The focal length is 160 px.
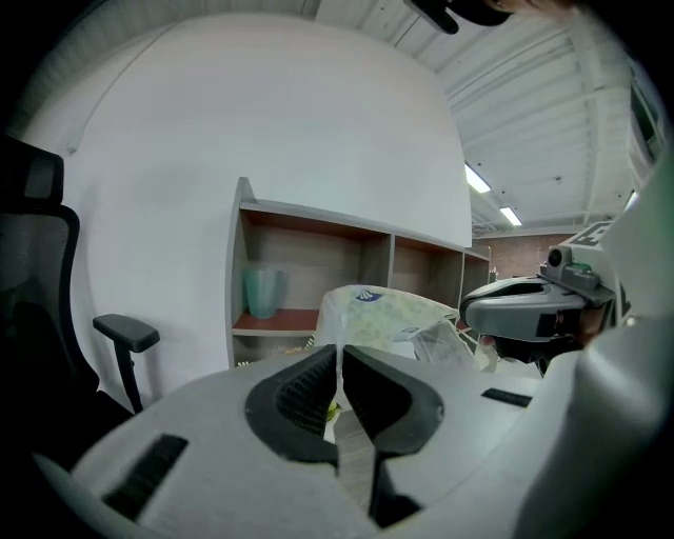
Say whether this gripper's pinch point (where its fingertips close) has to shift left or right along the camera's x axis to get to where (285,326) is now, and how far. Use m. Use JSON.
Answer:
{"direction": "left", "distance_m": 0.107}

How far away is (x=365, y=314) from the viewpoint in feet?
0.413

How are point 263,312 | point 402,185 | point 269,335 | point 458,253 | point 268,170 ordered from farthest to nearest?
point 402,185 → point 458,253 → point 268,170 → point 263,312 → point 269,335

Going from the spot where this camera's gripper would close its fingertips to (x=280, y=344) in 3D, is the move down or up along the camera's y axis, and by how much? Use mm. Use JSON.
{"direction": "down", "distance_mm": 150}

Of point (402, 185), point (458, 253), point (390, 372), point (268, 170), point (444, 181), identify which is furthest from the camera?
point (444, 181)

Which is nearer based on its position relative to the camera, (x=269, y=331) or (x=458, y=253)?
(x=269, y=331)

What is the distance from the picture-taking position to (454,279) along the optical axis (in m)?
0.462

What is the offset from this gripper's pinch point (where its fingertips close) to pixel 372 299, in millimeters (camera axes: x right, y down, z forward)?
(20, -28, 17)

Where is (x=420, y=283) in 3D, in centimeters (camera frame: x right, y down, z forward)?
(30.3, 5.7, 54.3)

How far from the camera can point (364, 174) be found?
450 mm

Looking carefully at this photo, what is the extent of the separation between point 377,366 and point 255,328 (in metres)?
0.248

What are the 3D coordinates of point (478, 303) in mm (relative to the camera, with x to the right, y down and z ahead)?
(114, 29, 102)

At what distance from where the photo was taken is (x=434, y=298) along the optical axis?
0.531 metres

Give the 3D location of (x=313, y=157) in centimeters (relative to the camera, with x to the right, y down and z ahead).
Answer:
(-6.9, -31.3, 39.3)

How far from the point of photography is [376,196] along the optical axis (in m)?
0.466

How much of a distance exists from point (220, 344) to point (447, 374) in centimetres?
47.3

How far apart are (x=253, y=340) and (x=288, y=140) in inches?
21.70

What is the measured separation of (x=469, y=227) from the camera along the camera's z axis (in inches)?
26.45

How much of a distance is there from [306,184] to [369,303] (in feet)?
1.252

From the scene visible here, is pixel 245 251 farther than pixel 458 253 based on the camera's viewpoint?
No

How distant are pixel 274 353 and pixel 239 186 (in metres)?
0.397

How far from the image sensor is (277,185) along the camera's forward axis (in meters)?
0.367

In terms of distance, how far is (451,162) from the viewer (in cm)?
62.1

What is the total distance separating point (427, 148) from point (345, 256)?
63.4cm

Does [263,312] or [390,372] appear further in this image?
[263,312]

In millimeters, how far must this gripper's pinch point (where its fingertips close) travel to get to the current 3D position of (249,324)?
237

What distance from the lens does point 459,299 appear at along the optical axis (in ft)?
1.440
